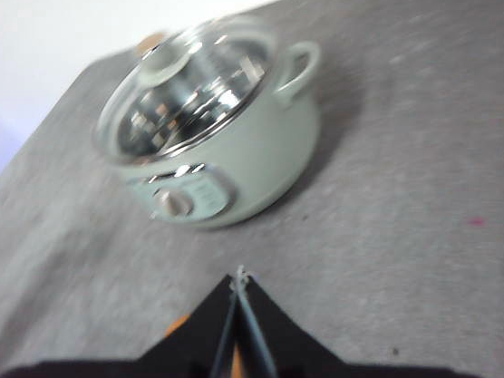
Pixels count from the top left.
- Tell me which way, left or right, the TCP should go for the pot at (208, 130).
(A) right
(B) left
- B
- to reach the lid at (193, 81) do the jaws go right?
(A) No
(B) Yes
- A
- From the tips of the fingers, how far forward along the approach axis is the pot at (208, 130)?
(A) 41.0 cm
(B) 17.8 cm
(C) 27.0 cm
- C
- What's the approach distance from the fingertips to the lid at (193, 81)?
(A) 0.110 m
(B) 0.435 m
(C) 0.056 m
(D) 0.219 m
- B
